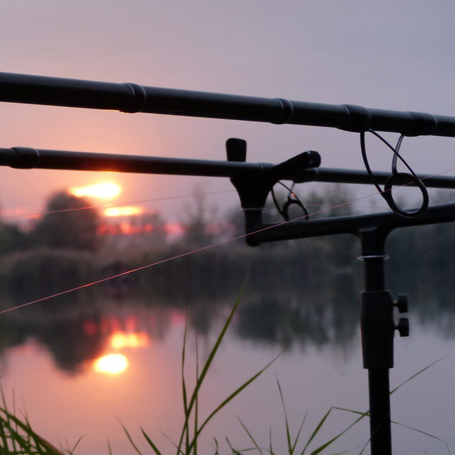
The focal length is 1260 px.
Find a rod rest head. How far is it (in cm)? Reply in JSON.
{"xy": [267, 177], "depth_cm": 82.6}
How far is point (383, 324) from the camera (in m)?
0.74
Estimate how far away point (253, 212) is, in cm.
84.5
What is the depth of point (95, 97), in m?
0.60
